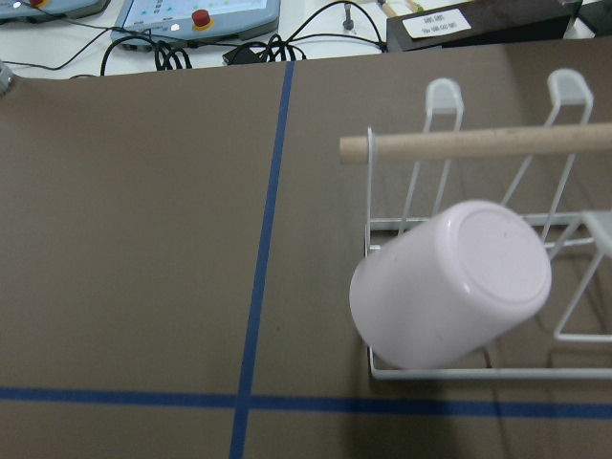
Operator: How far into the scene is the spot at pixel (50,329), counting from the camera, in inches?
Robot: Approx. 14.9 inches
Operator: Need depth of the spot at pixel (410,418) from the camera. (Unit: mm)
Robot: Approx. 304 millimetres
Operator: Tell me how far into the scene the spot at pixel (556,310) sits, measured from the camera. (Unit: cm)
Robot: Approx. 33.1 centimetres
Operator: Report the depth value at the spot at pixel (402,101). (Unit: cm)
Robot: Approx. 47.4 centimetres
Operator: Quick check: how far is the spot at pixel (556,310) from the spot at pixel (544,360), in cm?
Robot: Approx. 4.2 centimetres
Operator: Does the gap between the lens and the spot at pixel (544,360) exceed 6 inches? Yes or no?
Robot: Yes
